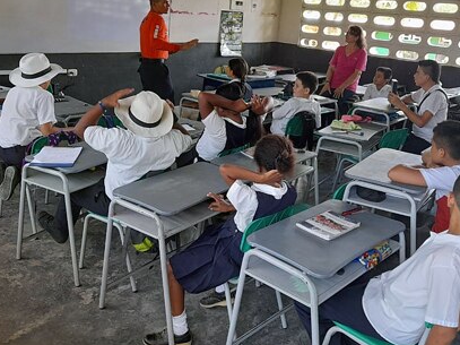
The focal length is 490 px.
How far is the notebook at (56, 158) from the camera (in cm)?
271.7
